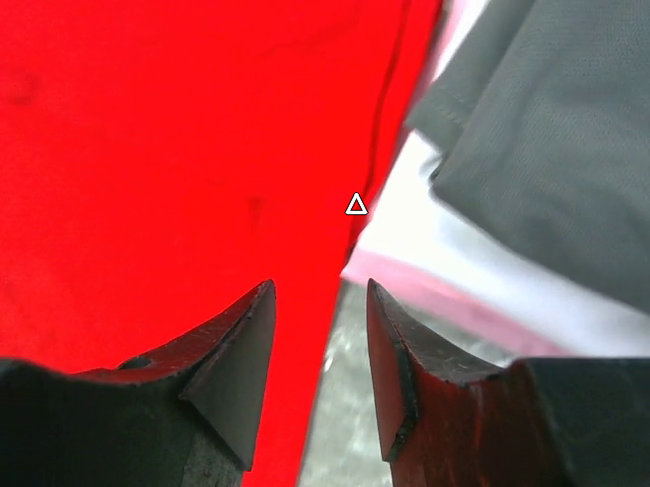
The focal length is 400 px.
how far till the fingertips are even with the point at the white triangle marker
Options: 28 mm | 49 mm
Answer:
49 mm
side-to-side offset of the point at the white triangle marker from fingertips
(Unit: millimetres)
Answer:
16 mm to the right
